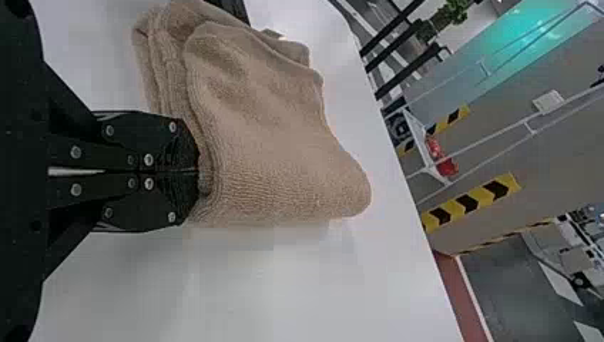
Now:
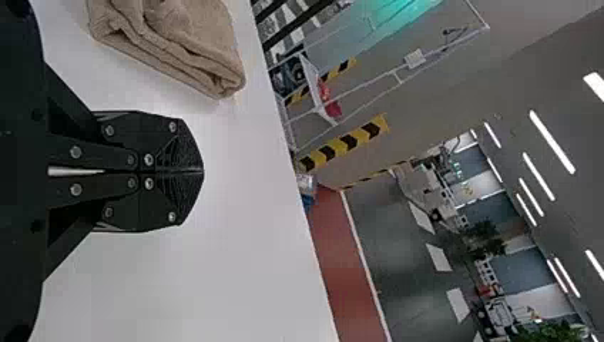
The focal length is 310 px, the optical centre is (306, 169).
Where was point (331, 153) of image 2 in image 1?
[444, 216]
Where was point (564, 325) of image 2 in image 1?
out of view
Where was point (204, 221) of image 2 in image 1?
out of view
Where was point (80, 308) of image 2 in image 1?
out of view
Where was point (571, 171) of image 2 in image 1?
out of view
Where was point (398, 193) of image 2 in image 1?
[525, 253]
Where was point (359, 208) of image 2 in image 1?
[480, 276]
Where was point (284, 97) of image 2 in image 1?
hidden
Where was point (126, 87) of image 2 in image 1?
[248, 281]
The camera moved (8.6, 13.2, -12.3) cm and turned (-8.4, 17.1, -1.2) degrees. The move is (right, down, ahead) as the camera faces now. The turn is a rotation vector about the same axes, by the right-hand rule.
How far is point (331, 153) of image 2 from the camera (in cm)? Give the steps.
In image 1: (444, 216)
Lens distortion: small
With the camera's turn undone = (444, 216) rotated by (8.4, -17.1, 1.2) degrees = (342, 170)
Disparity in y = 170 - 153 = 17 px
Pixels from centre = 170 - 169 = 1 px
Depth = (focal length · move down - pixels from centre · move ahead) / disparity = (310 · 13.2 - 1 · (-12.3)) / 17 = (4092 - (-12.3)) / 17 = 4104.3 / 17 = 241.4 cm
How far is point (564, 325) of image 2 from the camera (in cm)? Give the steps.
In image 1: out of view, so can't triangulate
Estimated depth ≈ 735.6 cm
